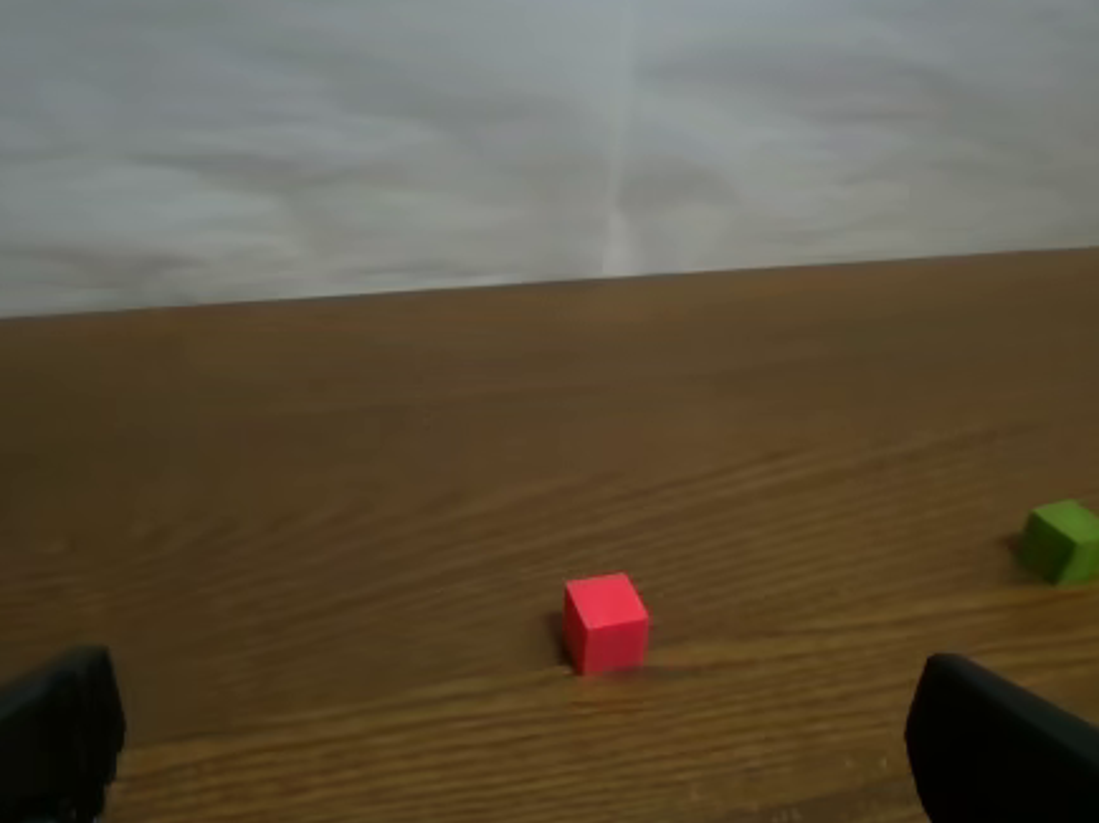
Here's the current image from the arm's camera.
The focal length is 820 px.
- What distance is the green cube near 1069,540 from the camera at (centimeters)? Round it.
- 37 centimeters, roughly.
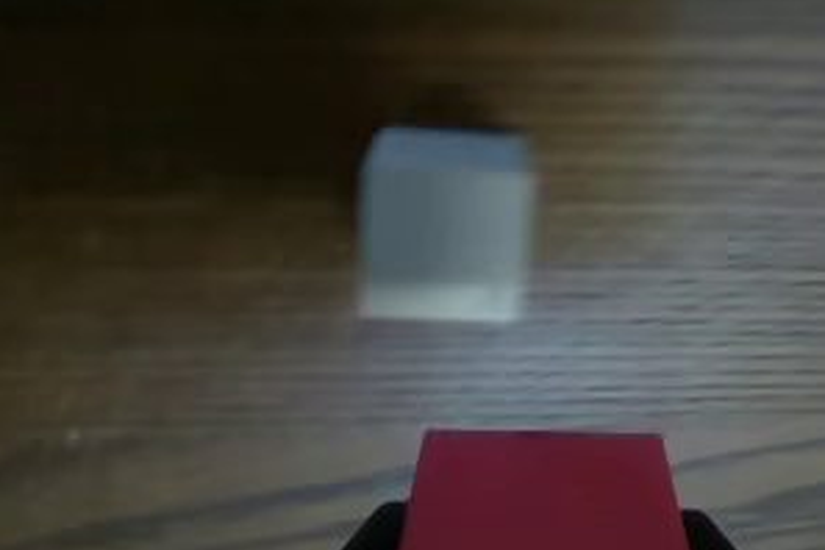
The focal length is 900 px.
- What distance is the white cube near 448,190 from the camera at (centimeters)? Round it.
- 14 centimeters, roughly.
